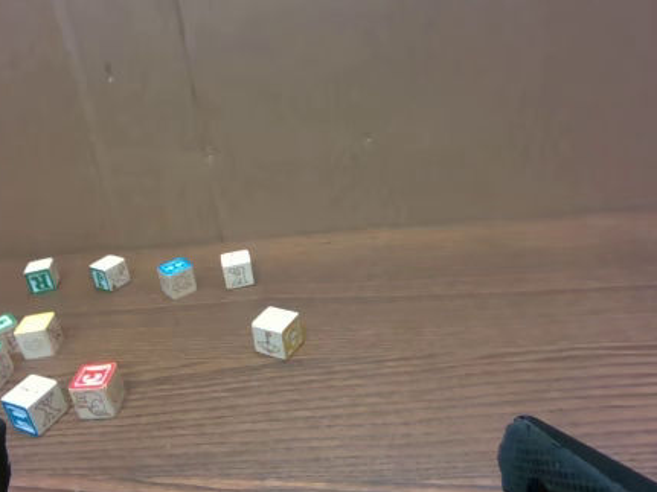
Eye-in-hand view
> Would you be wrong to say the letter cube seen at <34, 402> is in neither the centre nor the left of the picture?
Yes
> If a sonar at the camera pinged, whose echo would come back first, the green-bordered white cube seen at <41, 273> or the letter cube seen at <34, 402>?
The letter cube
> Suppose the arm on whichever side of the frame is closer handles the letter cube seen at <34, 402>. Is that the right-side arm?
No
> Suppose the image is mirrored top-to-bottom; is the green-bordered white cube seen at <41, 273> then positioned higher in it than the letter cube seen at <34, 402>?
No
